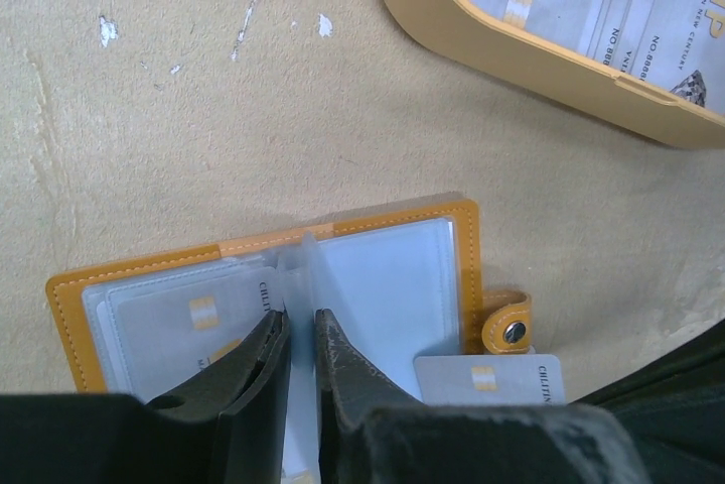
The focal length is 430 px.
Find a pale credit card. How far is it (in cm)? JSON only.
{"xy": [476, 380], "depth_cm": 16.9}
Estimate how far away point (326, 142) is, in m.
0.159
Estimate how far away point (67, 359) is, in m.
0.150
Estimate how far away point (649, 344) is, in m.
0.214
